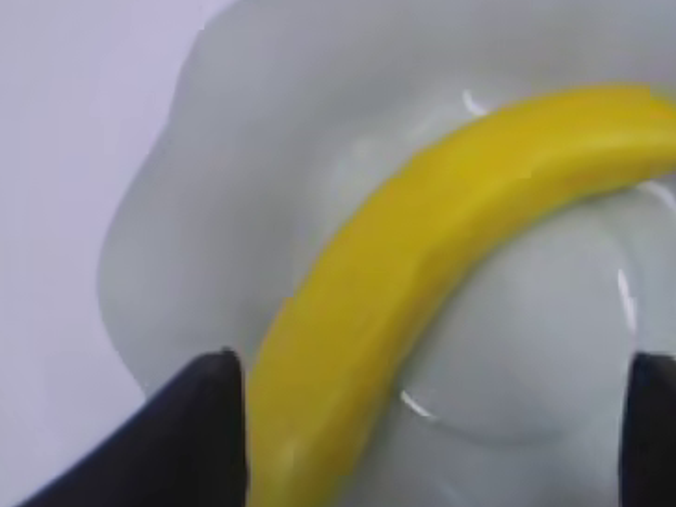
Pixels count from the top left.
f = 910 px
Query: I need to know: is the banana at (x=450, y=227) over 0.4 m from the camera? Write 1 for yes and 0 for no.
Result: 0
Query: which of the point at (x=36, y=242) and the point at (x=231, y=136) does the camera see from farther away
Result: the point at (x=36, y=242)
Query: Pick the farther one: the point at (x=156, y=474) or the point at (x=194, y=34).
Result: the point at (x=194, y=34)
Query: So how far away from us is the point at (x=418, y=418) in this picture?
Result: 0.270 m
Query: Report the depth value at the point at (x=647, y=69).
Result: 0.272 m
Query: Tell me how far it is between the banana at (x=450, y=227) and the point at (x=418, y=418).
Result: 0.061 m
